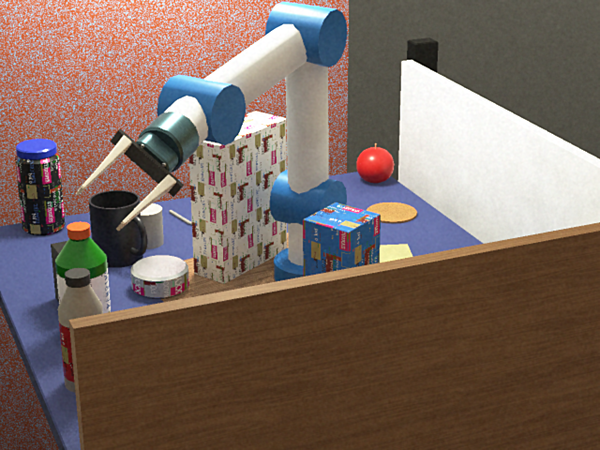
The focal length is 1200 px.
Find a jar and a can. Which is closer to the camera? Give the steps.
Jar: pixel (39, 187), depth ≈ 191.6 cm
Can: pixel (159, 277), depth ≈ 173.0 cm
Compare the depths: 173.0 < 191.6
Closer to the camera: can
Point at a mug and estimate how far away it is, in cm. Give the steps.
Location: (106, 222)
Edge pixels: (110, 190), (125, 266)
Size in pixels = sqrt((125 - 110)^2 + (266 - 190)^2) = 77 px
Real size ≈ 12.5 cm
Distance = focal length * real size / size in pixels = 1200 * 12.5 / 77 = 194.8 cm
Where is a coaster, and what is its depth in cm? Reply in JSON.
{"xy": [394, 212], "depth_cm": 203.2}
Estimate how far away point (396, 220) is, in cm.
199.8
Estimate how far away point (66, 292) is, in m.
1.47
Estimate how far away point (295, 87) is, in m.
1.66
